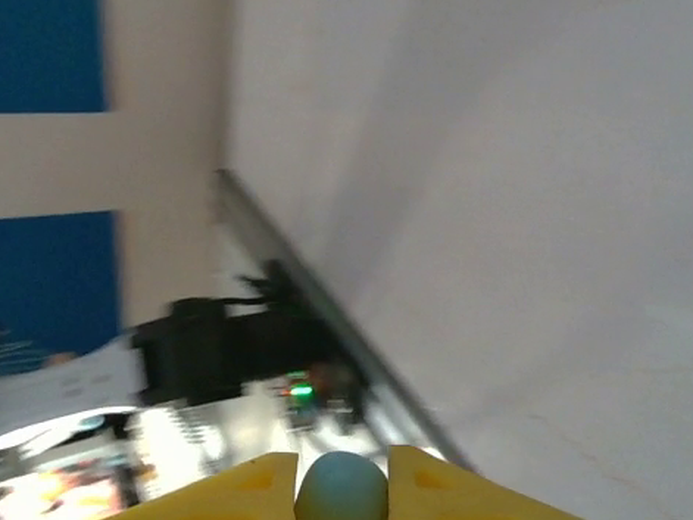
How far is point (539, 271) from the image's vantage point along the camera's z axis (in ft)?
0.92

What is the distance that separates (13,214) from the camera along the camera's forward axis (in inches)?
26.07

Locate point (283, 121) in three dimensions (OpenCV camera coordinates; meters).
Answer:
(-0.059, -0.129, 0.541)

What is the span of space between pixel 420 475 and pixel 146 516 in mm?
36

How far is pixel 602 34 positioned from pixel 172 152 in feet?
1.89

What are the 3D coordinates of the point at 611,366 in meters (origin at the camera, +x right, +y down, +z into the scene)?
(0.114, 0.046, 0.250)

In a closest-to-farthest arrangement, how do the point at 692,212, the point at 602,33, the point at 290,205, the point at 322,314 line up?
the point at 692,212
the point at 602,33
the point at 322,314
the point at 290,205

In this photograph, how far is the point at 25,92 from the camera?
0.61m

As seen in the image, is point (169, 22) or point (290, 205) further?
point (169, 22)

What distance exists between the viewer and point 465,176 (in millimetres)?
321

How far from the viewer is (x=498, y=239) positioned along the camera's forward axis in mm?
304

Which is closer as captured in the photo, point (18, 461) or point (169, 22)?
point (169, 22)

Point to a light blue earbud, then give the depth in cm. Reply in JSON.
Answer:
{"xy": [340, 511], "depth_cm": 7.9}

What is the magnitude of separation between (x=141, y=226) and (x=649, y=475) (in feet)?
2.14

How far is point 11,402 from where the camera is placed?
44.2 cm

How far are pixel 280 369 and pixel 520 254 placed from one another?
0.27m

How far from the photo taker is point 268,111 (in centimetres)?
57.4

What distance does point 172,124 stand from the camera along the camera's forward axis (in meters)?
0.70
